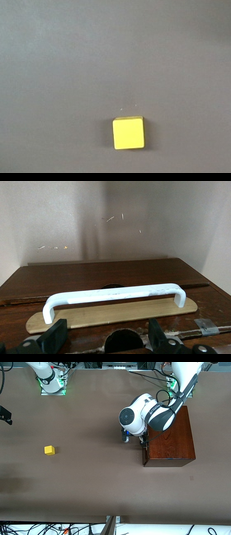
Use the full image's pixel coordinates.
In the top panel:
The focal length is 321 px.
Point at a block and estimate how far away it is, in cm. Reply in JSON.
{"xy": [128, 133], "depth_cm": 53.5}
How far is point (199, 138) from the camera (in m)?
0.588
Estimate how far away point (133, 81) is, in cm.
57.7
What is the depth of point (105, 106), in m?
0.581
